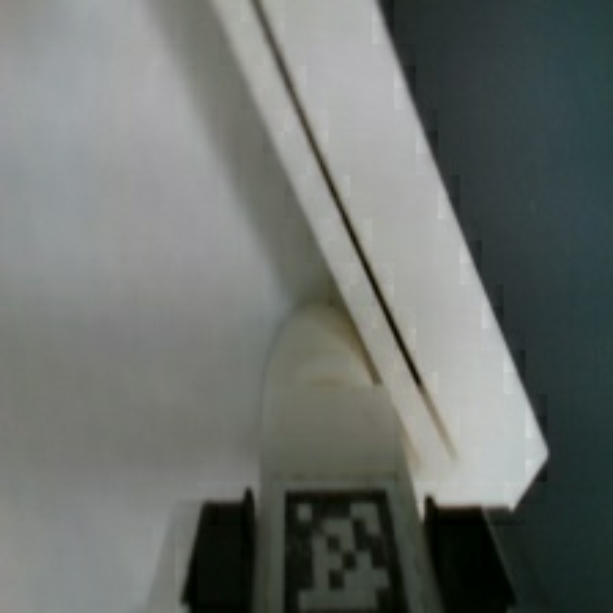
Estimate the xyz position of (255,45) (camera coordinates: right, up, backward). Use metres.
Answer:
(-0.012, 0.032, -0.096)

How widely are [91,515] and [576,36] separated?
173 millimetres

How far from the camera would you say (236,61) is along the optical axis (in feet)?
0.40

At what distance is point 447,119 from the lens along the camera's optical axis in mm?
132

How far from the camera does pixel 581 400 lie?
15.5cm

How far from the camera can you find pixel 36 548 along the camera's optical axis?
13.8 cm

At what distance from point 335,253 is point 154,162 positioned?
0.06 meters

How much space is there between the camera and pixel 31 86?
11.6cm

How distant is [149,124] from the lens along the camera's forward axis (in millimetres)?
121

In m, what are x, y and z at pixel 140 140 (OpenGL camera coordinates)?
(-0.048, 0.025, -0.122)

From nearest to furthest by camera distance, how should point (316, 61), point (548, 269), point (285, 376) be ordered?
point (316, 61), point (285, 376), point (548, 269)

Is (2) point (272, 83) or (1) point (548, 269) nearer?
(2) point (272, 83)

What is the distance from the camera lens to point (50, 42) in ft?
0.38

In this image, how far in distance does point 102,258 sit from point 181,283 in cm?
2.2

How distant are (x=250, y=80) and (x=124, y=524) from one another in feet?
0.30

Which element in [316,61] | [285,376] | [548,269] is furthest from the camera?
[548,269]

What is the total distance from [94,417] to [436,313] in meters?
0.10

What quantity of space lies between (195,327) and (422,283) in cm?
6.8

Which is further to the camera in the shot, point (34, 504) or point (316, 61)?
point (34, 504)

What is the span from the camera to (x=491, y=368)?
0.12 meters

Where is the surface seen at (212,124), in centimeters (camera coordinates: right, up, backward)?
(-2.8, 2.8, -12.3)

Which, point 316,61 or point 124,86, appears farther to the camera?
point 124,86

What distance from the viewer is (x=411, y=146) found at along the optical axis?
0.10 meters
